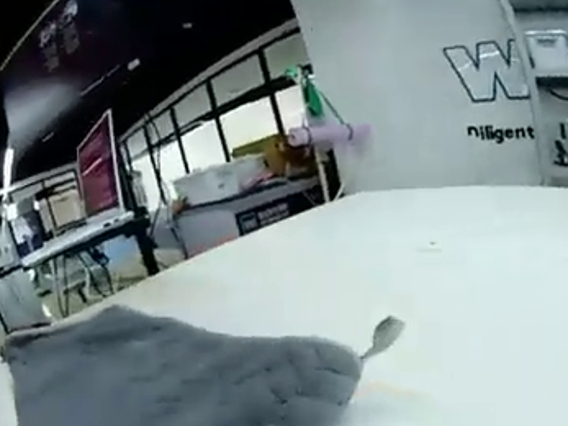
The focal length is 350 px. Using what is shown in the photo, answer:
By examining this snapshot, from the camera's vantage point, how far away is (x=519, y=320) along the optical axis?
224 mm

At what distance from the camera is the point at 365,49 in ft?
8.133

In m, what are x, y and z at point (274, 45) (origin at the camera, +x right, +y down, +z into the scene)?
(-0.078, -1.961, 3.660)

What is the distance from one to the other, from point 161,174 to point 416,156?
4.370m

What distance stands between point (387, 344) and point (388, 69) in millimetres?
2625

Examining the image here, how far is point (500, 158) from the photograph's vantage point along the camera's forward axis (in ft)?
7.071

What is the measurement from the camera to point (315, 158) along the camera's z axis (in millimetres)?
2752

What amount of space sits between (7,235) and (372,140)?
5687mm

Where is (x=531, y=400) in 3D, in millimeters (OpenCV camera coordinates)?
(147, 95, 140)

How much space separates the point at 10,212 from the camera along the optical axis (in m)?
4.638

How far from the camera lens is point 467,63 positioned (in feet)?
7.033

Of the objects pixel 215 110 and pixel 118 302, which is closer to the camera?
pixel 118 302

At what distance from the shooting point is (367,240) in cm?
55.2

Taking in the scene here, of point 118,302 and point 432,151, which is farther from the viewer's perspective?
point 432,151

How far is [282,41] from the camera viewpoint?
3575mm

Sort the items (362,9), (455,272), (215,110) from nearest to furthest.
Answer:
(455,272)
(362,9)
(215,110)

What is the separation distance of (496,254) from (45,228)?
6264 mm

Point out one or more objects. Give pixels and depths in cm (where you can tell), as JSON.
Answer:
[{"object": "small loop tag", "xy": [385, 336], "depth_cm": 25.3}, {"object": "towel", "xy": [177, 415]}]
